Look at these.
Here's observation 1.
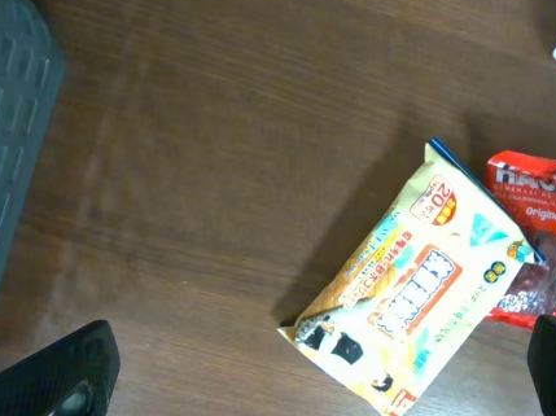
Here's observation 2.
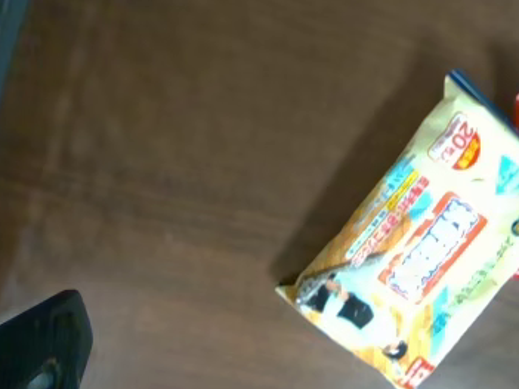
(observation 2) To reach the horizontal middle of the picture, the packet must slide left.
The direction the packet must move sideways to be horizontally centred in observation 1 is left.
